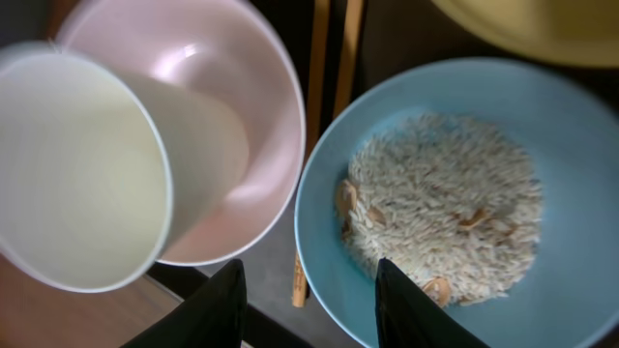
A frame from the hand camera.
the location of the blue bowl at pixel column 557, row 312 relative to the pinkish bowl at pixel column 203, row 43, in camera left/right, up/down, forward/back: 15.9 cm to the right, 12.5 cm down and 2.7 cm back
direction to move the pinkish bowl at pixel column 203, row 43 to reach the yellow plate at pixel column 562, row 32, left or right: right
best vertical move in the frame to get away from the yellow plate at pixel column 562, row 32: down
